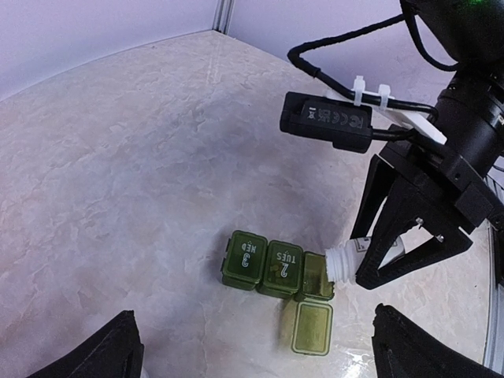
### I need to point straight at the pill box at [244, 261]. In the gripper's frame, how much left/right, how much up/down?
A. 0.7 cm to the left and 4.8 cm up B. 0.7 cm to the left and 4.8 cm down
B.

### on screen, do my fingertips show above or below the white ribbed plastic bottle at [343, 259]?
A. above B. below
B.

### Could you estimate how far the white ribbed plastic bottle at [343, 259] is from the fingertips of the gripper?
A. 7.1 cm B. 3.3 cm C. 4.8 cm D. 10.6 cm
D.

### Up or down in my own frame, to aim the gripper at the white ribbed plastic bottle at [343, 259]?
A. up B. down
B.

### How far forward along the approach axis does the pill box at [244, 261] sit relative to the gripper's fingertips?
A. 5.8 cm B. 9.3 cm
B.

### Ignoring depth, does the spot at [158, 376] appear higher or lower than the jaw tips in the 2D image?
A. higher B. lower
B.

